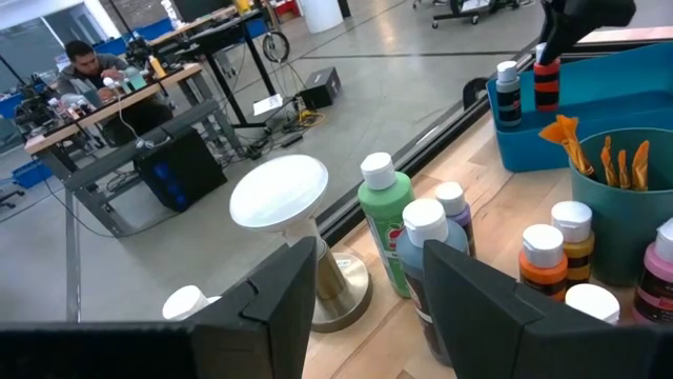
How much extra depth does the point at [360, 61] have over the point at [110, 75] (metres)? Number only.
1.60
